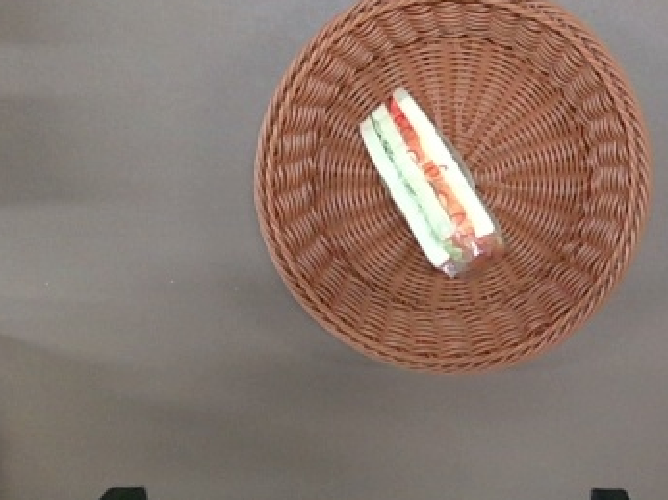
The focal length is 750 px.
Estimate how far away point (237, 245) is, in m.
0.62
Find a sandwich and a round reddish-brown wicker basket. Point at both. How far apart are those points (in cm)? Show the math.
Sandwich: pixel (428, 181), depth ≈ 51.6 cm
Round reddish-brown wicker basket: pixel (330, 252), depth ≈ 60.2 cm
Difference across the image ≈ 9.3 cm
Depth difference = 60.2 - 51.6 = 8.6 cm
Distance = √(difference across the image² + depth difference²) = √(9.3² + 8.6²) = 12.7 cm
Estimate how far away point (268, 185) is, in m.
0.55
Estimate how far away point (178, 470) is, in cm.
65.3
